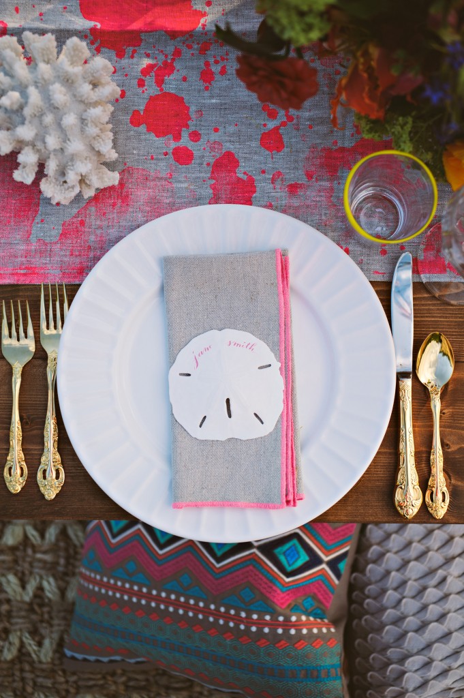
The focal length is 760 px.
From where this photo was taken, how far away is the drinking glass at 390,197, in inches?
~26.5 inches
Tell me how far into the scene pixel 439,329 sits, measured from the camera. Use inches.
~26.7 inches
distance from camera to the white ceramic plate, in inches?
~26.3 inches
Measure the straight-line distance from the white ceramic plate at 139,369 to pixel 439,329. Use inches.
~10.6 inches
